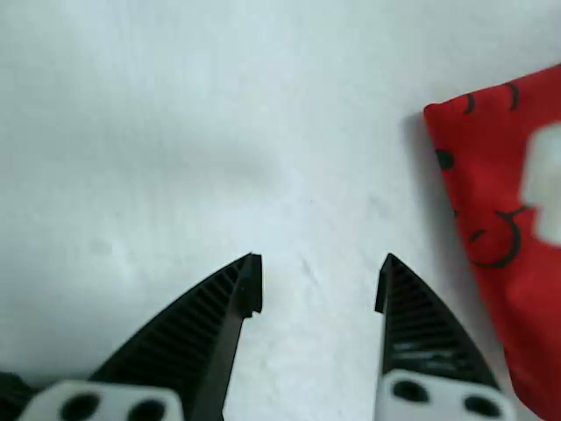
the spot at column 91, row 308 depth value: 195 millimetres
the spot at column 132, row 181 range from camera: 181 millimetres
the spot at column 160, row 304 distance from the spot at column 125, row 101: 96 millimetres
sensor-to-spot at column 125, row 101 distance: 173 millimetres
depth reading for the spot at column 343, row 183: 178 millimetres
